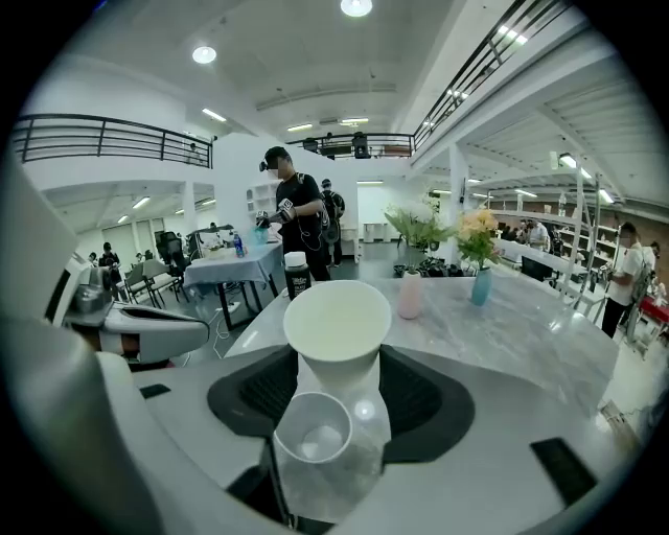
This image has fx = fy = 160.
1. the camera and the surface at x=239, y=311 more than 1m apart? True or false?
True.
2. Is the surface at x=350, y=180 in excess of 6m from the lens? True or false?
False.
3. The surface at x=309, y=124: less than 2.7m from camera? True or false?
False.
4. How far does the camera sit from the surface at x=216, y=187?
3.26m.
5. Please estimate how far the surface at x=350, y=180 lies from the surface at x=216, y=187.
3.44m.
